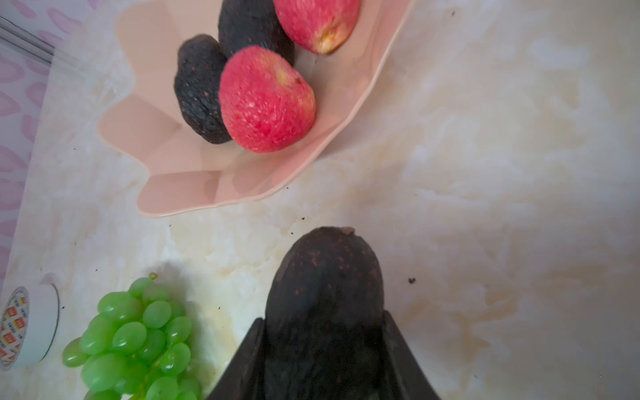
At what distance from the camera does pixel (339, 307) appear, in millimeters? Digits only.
72
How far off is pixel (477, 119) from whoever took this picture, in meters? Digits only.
0.130
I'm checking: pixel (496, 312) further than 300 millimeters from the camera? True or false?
false
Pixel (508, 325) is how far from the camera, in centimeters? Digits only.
10.9
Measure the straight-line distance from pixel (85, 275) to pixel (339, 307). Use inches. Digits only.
14.3
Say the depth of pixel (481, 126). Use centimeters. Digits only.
12.8
